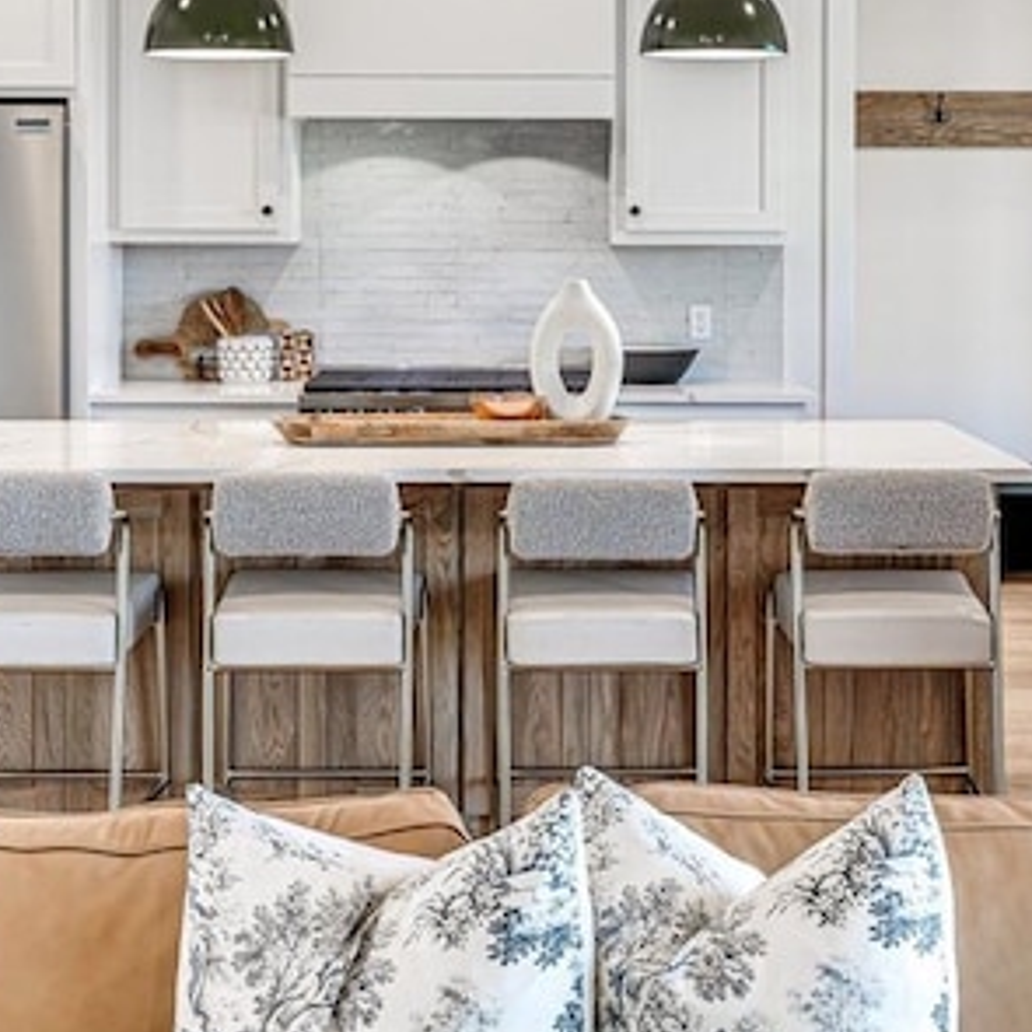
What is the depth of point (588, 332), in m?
4.902
